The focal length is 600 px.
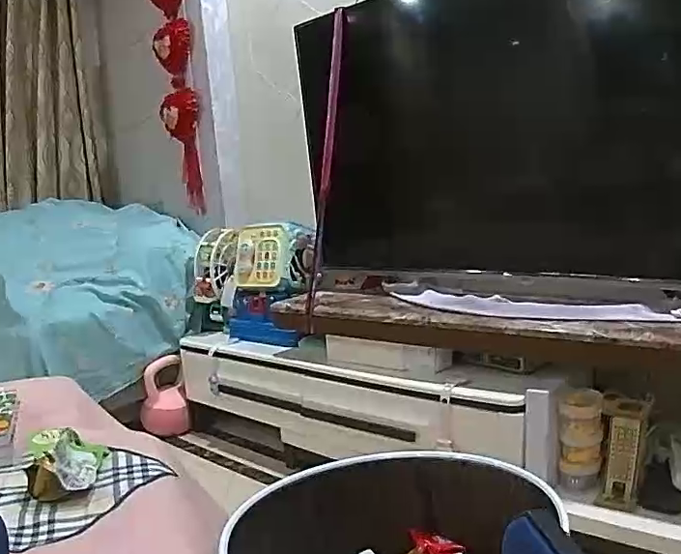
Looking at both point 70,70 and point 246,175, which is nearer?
point 246,175

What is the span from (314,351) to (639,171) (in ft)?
3.01

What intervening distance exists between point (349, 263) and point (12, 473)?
1.19 metres

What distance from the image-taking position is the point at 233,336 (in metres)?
1.79

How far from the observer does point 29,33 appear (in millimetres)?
2399

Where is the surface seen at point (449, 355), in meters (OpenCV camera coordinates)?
(0.249, 0.172, 1.326)

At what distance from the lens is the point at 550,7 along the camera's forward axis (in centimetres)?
111.6

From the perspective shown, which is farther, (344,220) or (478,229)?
(344,220)

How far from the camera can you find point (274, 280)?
5.548 ft

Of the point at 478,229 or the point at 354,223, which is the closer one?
the point at 478,229

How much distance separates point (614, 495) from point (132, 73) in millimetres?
2520

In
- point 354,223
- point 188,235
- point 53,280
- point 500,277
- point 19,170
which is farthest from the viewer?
point 19,170

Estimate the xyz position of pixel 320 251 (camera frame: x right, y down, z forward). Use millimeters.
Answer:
(-51, -63, 1511)

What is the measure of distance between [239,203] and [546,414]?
4.522 ft

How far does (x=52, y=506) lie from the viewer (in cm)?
39.6

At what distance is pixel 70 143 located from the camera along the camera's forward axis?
8.561 ft

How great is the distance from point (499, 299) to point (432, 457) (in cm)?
94.0

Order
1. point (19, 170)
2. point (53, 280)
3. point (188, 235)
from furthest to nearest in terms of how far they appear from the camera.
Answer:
point (19, 170) → point (188, 235) → point (53, 280)

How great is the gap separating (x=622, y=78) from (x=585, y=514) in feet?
2.72

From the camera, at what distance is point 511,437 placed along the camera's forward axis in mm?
1100

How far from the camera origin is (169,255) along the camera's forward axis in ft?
6.27

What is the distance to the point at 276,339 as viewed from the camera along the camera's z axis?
65.09 inches

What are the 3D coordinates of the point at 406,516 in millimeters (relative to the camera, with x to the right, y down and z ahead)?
(52, 172, 407)
